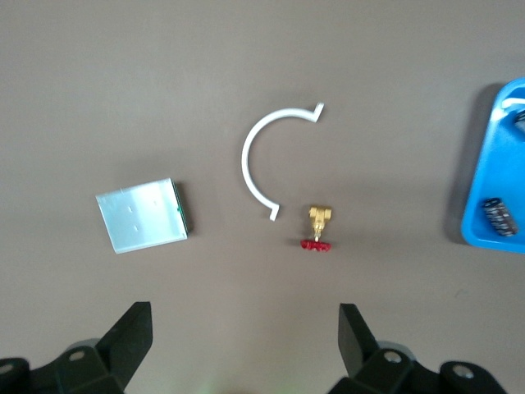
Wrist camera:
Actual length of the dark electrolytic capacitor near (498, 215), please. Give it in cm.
6.8 cm.

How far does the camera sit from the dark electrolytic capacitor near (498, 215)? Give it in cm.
50.2 cm.

